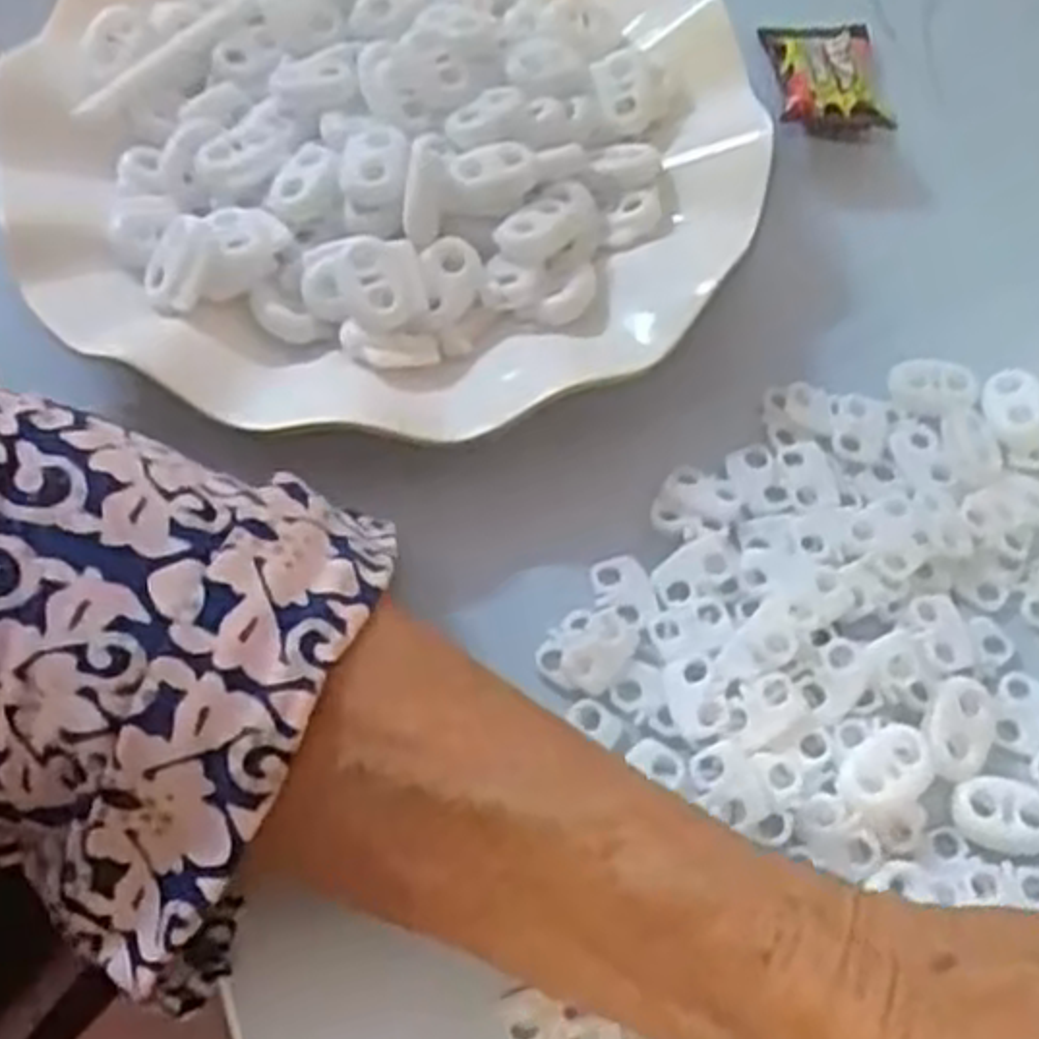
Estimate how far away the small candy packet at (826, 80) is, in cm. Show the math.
Edge pixels: (759, 28), (892, 127)
Real span ≈ 4.6 cm
Apparent span = √((892 − 759)² + (127 − 28)²) = 166 px
Focal length ≈ 1330 px
Depth = focal length × real span ÷ apparent span = 1330 × 4.6 ÷ 166 = 36.9 cm
